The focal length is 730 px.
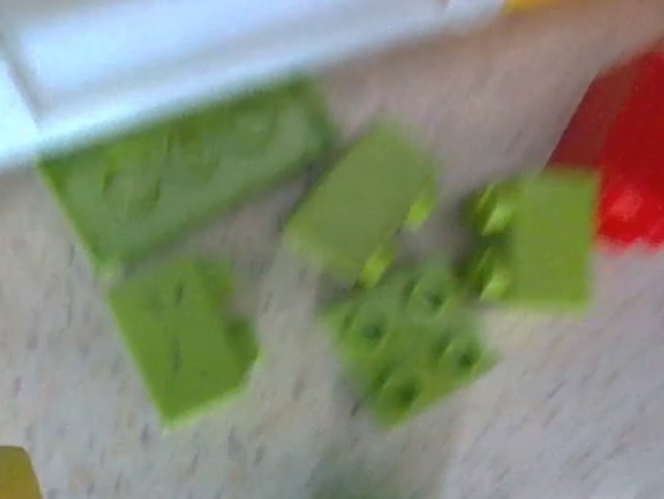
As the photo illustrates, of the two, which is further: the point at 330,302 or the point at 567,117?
the point at 567,117

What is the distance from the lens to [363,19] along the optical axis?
0.16m

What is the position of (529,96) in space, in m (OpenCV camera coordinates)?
(0.054, -0.042, 0.196)

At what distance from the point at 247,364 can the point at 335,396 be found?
0.04 m

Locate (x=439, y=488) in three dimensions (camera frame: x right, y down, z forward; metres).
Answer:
(0.028, 0.062, 0.191)

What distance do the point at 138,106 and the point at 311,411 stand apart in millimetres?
86

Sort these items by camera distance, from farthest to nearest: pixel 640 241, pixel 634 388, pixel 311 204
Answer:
pixel 634 388
pixel 640 241
pixel 311 204

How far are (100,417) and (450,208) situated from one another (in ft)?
0.33

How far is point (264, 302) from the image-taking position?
7.30 inches

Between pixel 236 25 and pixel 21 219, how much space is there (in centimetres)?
7.3

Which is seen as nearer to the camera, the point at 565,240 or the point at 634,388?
the point at 565,240

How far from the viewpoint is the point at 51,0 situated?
0.575ft

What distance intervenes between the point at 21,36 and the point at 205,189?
0.05 meters

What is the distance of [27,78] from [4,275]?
5.7 centimetres

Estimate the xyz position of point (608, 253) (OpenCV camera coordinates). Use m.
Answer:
(0.077, 0.001, 0.199)

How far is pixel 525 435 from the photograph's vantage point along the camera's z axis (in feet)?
0.64

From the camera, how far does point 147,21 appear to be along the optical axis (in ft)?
0.46

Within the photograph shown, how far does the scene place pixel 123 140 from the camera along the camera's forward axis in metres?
0.17

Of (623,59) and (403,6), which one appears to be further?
(623,59)

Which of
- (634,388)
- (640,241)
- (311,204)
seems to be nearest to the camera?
(311,204)

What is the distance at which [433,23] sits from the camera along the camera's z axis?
16.1 centimetres

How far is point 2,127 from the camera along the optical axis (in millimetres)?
143

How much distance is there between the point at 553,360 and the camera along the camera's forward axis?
0.644 ft
